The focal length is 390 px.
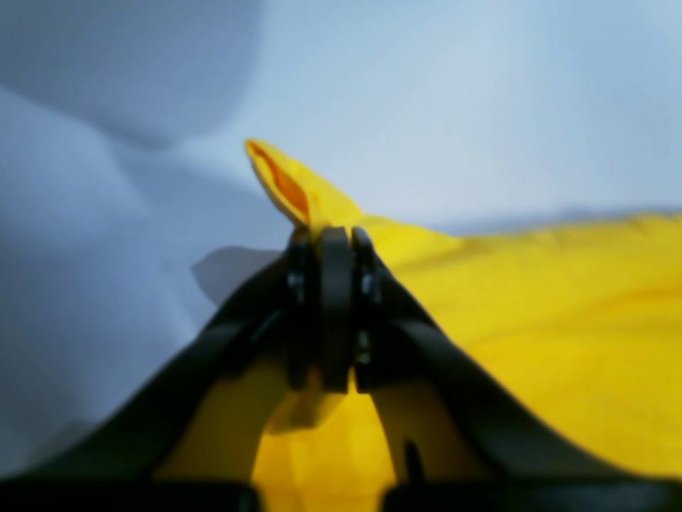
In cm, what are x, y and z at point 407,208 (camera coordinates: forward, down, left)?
(19.8, -2.4, -3.3)

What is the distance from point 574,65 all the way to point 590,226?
0.343ft

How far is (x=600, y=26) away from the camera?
0.245 metres

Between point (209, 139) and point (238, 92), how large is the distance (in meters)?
0.032

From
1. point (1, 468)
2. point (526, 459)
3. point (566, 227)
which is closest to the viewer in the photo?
point (526, 459)

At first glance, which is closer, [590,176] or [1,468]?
[1,468]

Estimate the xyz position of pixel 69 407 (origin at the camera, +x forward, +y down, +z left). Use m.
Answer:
(0.156, 0.064, 0.115)

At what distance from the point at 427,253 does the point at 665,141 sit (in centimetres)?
16.8

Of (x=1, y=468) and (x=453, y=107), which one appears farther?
(x=453, y=107)

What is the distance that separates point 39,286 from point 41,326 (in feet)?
0.061

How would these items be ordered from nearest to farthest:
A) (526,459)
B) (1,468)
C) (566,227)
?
(526,459) → (1,468) → (566,227)

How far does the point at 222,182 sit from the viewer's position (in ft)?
0.626

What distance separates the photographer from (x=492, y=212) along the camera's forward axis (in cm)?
20.3

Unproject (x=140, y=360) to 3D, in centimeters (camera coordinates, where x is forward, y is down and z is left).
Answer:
(16.5, 4.6, 8.8)

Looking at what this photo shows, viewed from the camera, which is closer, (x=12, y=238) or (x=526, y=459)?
(x=526, y=459)

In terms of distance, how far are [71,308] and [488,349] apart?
0.186 metres

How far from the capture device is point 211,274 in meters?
0.178

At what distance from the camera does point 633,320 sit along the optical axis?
7.17 inches

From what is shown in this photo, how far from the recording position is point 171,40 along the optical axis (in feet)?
0.686

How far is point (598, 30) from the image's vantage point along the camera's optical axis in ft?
0.802

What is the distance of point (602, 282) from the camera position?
0.183 metres

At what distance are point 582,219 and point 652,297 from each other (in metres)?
0.049

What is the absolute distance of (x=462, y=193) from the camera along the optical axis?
0.669 ft
